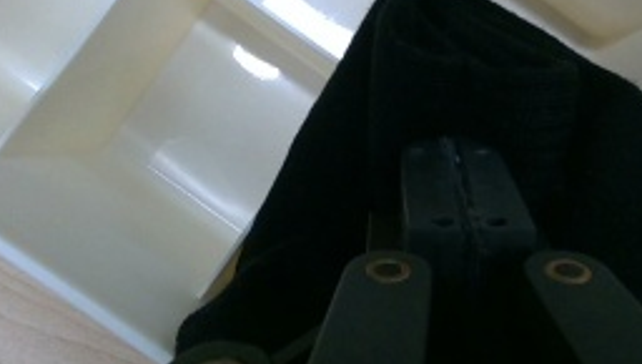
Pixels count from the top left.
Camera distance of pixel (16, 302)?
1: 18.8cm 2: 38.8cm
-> 1
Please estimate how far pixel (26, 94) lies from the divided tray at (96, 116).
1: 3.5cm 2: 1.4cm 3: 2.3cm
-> 1
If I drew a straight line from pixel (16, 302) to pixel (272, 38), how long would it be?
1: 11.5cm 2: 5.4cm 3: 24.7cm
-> 1
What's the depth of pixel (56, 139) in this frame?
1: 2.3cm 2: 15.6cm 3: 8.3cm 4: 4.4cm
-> 2
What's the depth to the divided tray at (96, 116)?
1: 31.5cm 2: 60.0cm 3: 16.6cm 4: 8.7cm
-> 3
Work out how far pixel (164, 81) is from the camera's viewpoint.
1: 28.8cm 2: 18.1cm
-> 2
